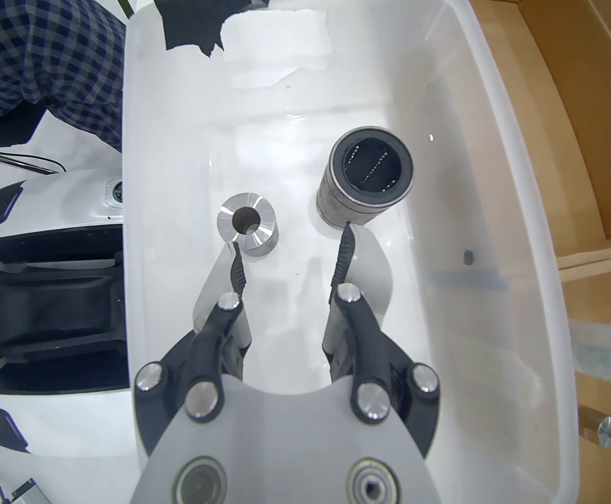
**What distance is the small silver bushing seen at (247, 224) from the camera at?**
155 mm

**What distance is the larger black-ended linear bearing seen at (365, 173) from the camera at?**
164 mm

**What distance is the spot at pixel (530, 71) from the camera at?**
218 mm

